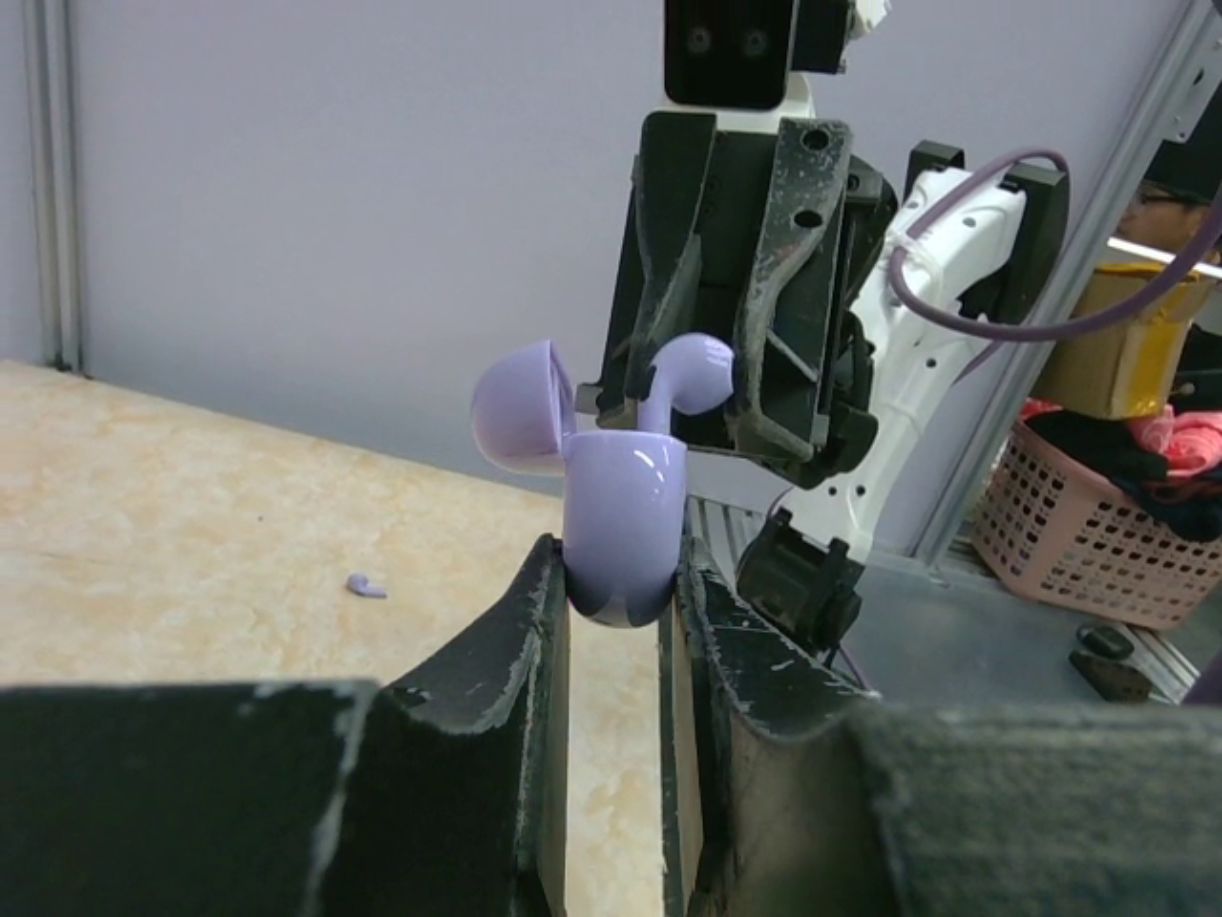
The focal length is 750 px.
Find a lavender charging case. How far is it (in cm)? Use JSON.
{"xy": [625, 476], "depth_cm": 11.7}
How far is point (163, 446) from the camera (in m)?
0.702
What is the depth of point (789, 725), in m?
0.062
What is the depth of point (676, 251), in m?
0.191
